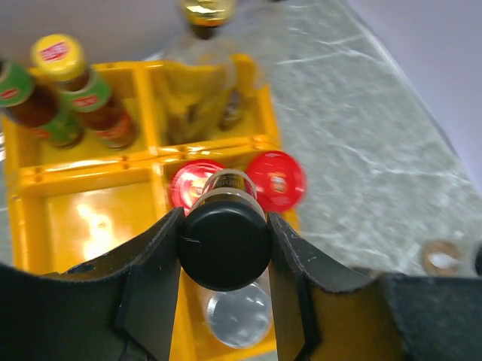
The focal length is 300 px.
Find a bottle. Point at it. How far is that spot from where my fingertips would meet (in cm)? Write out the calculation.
Where the fingertips would meet: pixel (228, 217), depth ~ 14.9 cm
Bottle: pixel (57, 54), depth ~ 21.7 cm
Ahead = object depth - fingertip depth = 21.7 - 14.9 = 6.8 cm
Right of the fingertips ~ -13.0 cm
Down from the fingertips ~ -11.3 cm
Total distance = sqrt(ahead**2 + right**2 + down**2) = sqrt(6.8**2 + (-13.0)**2 + (-11.3)**2) = 18.5 cm
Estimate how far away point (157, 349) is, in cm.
9.8
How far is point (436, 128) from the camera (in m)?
0.538
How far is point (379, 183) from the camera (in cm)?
49.1
